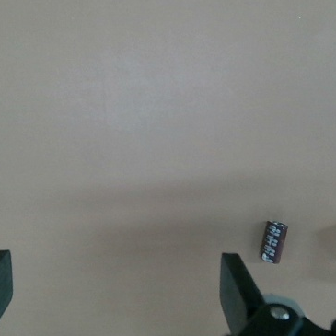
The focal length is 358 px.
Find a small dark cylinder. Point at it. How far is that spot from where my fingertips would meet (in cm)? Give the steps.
Where the fingertips would meet: at (119, 262), depth ≈ 16.4 cm
Small dark cylinder: at (273, 241), depth ≈ 56.0 cm
Ahead = object depth - fingertip depth = 56.0 - 16.4 = 39.6 cm
Right of the fingertips ≈ 21.7 cm
Down from the fingertips ≈ 11.3 cm
Total distance = √(ahead² + right² + down²) = √(39.6² + 21.7² + 11.3²) = 46.5 cm
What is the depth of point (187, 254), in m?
0.590
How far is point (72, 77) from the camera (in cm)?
59.1
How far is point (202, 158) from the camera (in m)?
0.587
